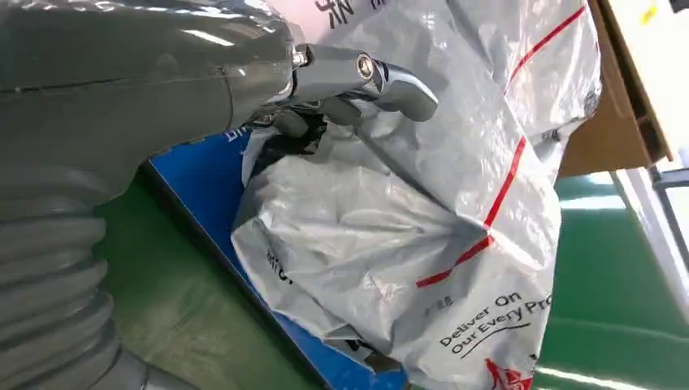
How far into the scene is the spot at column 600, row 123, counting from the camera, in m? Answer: The spot at column 600, row 123 sits about 0.346 m away.
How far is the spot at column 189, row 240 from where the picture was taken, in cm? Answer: About 17.7 cm.
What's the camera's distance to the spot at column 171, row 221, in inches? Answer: Looks like 6.9 in.
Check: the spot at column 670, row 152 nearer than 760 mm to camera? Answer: Yes.
